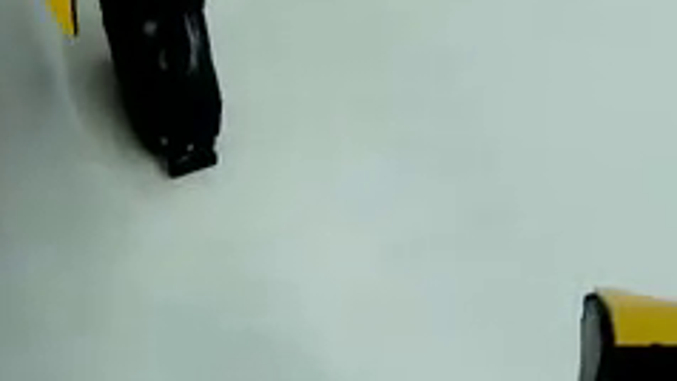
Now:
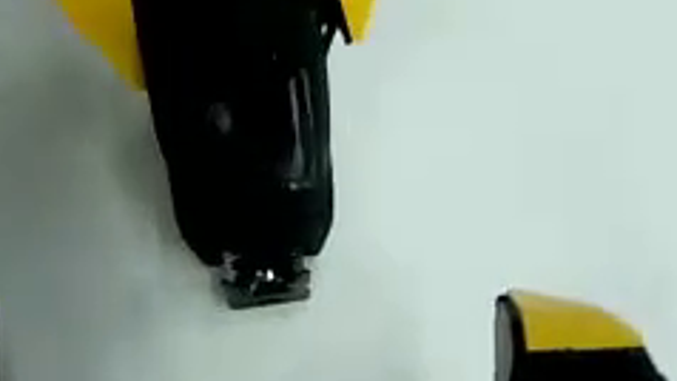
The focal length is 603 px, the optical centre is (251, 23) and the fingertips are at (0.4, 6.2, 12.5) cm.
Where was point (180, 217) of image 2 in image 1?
[131, 120]
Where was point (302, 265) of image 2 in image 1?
[214, 143]
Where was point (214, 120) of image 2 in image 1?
[144, 29]
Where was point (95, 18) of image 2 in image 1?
out of view
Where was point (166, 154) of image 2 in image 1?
[117, 75]
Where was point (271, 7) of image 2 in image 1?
out of view
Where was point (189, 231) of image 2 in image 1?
[139, 124]
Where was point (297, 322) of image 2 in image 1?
[217, 184]
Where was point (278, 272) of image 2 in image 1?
[196, 144]
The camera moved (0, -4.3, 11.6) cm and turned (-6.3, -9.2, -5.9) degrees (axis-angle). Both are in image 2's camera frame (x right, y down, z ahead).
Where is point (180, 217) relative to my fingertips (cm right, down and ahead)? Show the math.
In image 1: (131, 120)
Lens distortion: small
With the camera's turn undone = (131, 120) rotated by (6.3, 9.2, 5.9) degrees = (224, 44)
Parallax in y = 44 − 217 = -173 px
Pixels from centre = 44 − 23 = 21 px
Depth = (focal length × move down − pixels from centre × move ahead) ÷ parallax = (603 × (-4.3) − 21 × 11.6) ÷ (-173) = (-2592.9 − 243.6) ÷ (-173) = -2836.5 ÷ (-173) = 16.4 cm
Right of the camera ≈ -2.0 cm
Down from the camera ≈ 5.5 cm
Offset = (right, down, depth) − fingertips = (-2.0, 5.5, 16.4) − (0.4, 6.2, 12.5) = (-2.4, -0.7, 3.9) cm
If I closed now, would that point be between the fingertips? no
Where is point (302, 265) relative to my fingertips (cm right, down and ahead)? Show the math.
In image 1: (214, 143)
Lens distortion: noticeable, but triangulation still works here
With the camera's turn undone = (214, 143) rotated by (6.3, 9.2, 5.9) degrees = (302, 76)
Parallax in y = 76 − 265 = -189 px
Pixels from centre = 76 − 23 = 53 px
Depth = (focal length × move down − pixels from centre × move ahead) ÷ parallax = (603 × (-4.3) − 53 × 11.6) ÷ (-189) = (-2592.9 − 614.8) ÷ (-189) = -3207.7 ÷ (-189) = 17.0 cm
Right of the camera ≈ 1.5 cm
Down from the camera ≈ 7.2 cm
Offset = (right, down, depth) − fingertips = (1.5, 7.2, 17.0) − (0.4, 6.2, 12.5) = (1.1, 1.0, 4.5) cm
If I closed now, would that point be between the fingertips? no
